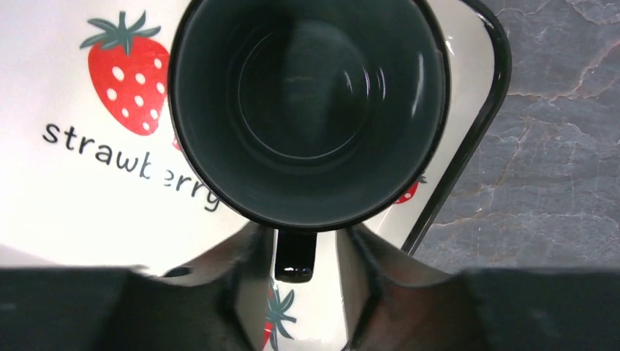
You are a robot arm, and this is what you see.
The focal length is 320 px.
Tell me how far into the scene the dark grey-green ceramic mug at x=307, y=109 sits, measured from the camera. Tell me briefly.
=> It's about 6 inches away.
What's the z-distance of the spot at pixel x=525, y=252 from the camera? Tell me briefly.
=> The depth is 9 inches.
What's the range from the camera to the spot at pixel x=129, y=28? Tell me briefly.
=> The camera is 7 inches from the spot at pixel x=129, y=28.
Length of the straight line joining the dark grey-green ceramic mug at x=307, y=109 and the spot at pixel x=244, y=189? Tell me briefly.
=> Straight line: 2 inches.
Let me know the depth of the spot at pixel x=108, y=103. Tell me briefly.
=> About 7 inches.
